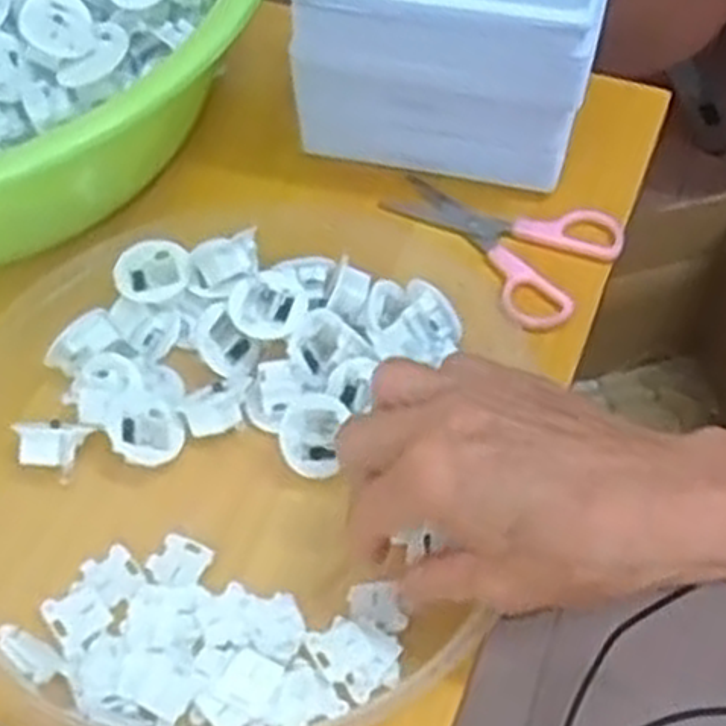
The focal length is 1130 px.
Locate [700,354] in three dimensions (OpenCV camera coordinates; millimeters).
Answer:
(313, -8, 1035)

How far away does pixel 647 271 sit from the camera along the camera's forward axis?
99.9 cm

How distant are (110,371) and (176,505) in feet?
0.201

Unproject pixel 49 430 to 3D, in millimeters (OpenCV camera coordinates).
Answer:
(-125, 26, 463)

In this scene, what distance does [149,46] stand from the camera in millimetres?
542

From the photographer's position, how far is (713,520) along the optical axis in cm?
32.9

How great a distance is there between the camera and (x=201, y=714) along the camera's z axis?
40.2 centimetres

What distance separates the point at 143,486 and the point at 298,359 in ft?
0.265

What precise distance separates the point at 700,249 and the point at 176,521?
25.06 inches

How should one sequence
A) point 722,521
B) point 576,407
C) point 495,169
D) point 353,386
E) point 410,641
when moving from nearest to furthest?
point 722,521
point 576,407
point 410,641
point 353,386
point 495,169

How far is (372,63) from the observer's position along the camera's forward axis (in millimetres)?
486

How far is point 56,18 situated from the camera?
0.516 meters

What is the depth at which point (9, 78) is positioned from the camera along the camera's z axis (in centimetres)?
50.4

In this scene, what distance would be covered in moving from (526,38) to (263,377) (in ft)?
0.581

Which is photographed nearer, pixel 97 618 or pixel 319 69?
pixel 97 618

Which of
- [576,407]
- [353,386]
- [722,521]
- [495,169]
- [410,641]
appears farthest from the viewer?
[495,169]

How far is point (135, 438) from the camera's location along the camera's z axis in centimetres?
45.6

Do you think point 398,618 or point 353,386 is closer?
point 398,618

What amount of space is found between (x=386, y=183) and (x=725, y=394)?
1.994 feet

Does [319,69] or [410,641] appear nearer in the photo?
[410,641]

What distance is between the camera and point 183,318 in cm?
49.5

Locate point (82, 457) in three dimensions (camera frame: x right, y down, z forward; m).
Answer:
(-0.114, 0.038, 0.472)

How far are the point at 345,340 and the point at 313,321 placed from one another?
16 millimetres
